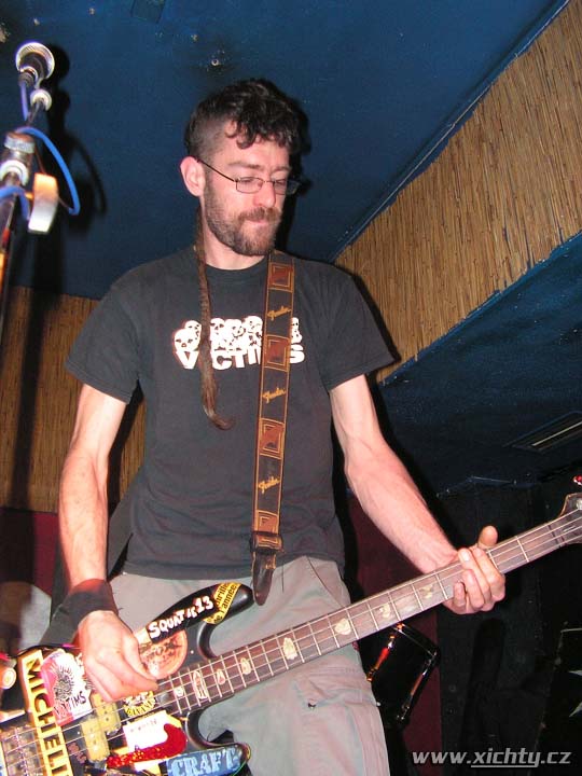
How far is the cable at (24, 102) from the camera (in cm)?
100.0
